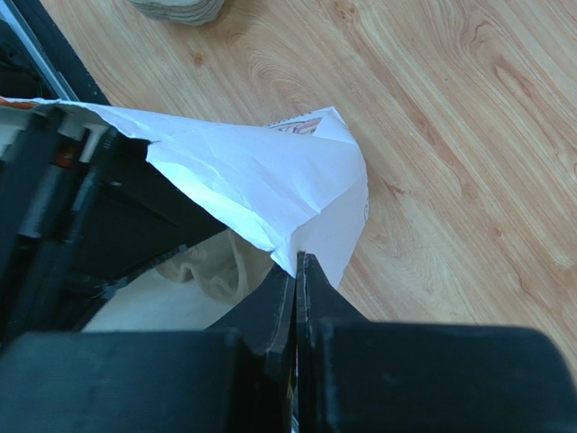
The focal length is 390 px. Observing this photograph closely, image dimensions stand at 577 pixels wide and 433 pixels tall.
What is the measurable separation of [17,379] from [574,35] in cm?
49.3

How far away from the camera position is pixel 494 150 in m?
0.387

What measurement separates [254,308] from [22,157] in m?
0.103

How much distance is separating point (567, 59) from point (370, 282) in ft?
0.973

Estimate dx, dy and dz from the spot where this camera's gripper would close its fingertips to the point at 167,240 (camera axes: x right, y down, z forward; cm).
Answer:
(-5.9, -0.5, 3.4)

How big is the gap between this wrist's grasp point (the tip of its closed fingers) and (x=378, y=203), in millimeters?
277

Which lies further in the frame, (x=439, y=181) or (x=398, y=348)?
(x=439, y=181)

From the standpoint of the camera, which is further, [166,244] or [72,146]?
[166,244]

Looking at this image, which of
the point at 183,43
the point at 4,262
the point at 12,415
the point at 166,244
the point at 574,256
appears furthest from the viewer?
the point at 183,43

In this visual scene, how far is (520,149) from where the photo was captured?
0.383 meters

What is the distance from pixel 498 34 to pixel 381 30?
116 millimetres

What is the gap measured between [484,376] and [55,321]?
15.8 centimetres

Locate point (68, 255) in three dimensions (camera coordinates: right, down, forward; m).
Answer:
(-0.080, 0.014, 0.143)

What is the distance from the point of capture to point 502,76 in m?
0.384

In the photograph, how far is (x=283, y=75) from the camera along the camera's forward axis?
42.3 cm

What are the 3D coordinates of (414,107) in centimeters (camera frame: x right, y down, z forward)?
(13.1, -11.3, 40.0)

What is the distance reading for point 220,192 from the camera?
12.7 centimetres

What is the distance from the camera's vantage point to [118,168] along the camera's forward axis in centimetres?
15.7

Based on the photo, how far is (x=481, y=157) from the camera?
38.9cm

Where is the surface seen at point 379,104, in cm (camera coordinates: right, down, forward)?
(9.6, -11.8, 40.6)

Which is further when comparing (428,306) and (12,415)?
(428,306)

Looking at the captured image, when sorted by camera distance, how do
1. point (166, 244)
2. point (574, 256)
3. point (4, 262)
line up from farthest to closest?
1. point (574, 256)
2. point (166, 244)
3. point (4, 262)

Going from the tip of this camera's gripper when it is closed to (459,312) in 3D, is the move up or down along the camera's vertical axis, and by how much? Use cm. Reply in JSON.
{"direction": "down", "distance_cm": 8.3}

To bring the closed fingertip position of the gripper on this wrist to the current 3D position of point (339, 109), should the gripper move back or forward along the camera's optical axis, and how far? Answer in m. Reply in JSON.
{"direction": "forward", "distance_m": 0.264}

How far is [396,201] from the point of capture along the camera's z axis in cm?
40.6

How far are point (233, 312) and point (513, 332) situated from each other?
6.5 cm

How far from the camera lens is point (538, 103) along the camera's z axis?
1.241ft
